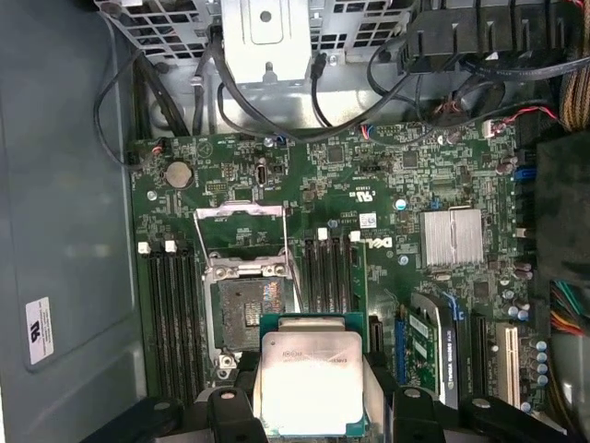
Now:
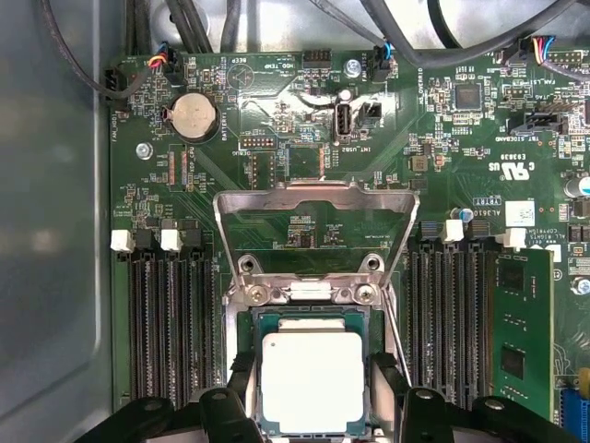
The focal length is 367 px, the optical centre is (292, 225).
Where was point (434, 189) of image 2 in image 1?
[318, 209]
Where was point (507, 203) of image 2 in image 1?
[360, 215]
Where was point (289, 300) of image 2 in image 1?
[238, 275]
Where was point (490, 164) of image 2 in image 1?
[350, 193]
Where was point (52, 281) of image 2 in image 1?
[111, 271]
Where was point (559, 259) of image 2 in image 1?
[390, 245]
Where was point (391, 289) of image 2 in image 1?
[295, 266]
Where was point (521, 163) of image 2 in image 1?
[367, 192]
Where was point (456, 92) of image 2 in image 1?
[329, 152]
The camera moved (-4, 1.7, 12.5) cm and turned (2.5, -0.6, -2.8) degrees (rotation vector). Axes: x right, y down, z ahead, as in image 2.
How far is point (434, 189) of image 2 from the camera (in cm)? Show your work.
Same point in image 1: (318, 209)
Lens distortion: small
Without the rotation = (318, 209) rotated by (-2.5, 0.6, 2.8) degrees = (322, 226)
Disparity in x = 322 - 434 = -112 px
Pixels from centre = 322 - 292 = 30 px
Depth = (focal length * move right - pixels from centre * move ahead) / disparity = (367 * (-4) - 30 * 12.5) / (-112) = (-1468 - 375) / (-112) = -1843 / (-112) = 16.5 cm
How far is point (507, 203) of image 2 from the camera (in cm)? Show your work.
Same point in image 1: (360, 215)
Lens distortion: small
Without the rotation = (360, 215) rotated by (-2.5, 0.6, 2.8) degrees = (364, 234)
Disparity in x = 364 - 507 = -143 px
Pixels from centre = 364 - 292 = 72 px
Depth = (focal length * move right - pixels from centre * move ahead) / disparity = (367 * (-4) - 72 * 12.5) / (-143) = (-1468 - 900) / (-143) = -2368 / (-143) = 16.6 cm
